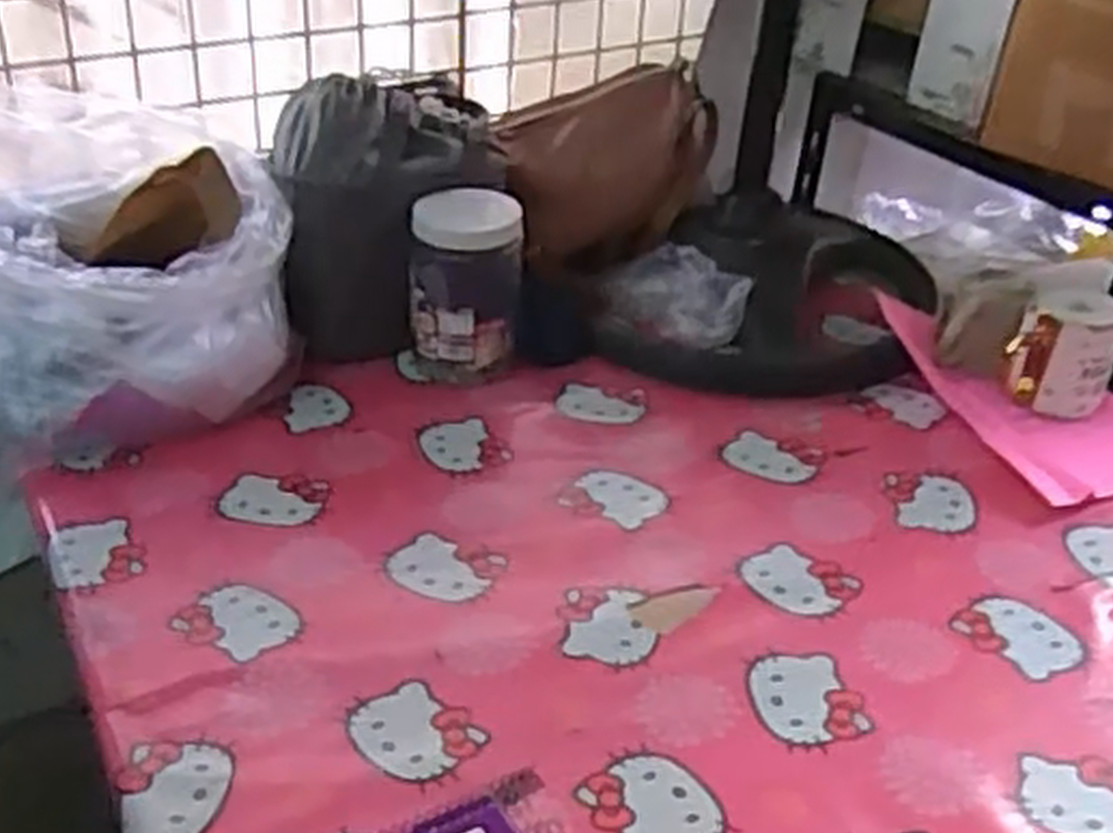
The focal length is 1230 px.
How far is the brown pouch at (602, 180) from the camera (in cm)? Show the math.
Opposite edges: (509, 189), (713, 115)
Actual size ~ 22.2 cm
Apparent size = sqrt((713 - 509)**2 + (189 - 115)**2) = 217 px
Distance from the camera = focal length * actual size / apparent size = 1230 * 22.2 / 217 = 125.8 cm
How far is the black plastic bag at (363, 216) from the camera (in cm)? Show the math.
Opposite edges: (384, 77), (384, 360)
Actual size ~ 26.5 cm
Apparent size = 360 - 77 = 283 px
Distance from the camera = focal length * actual size / apparent size = 1230 * 26.5 / 283 = 115.2 cm
